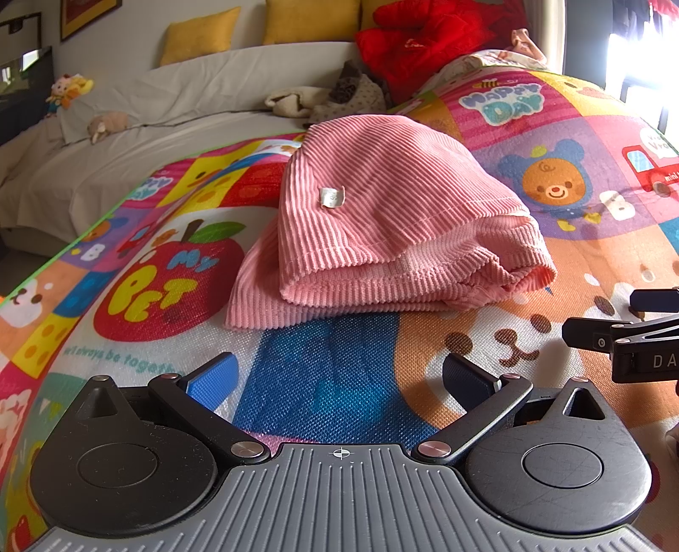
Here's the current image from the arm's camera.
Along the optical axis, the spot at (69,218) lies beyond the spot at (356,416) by 58.9 cm.
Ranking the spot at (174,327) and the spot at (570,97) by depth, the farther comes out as the spot at (570,97).
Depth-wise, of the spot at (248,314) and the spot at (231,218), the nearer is the spot at (248,314).
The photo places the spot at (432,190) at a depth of 17.8 cm.
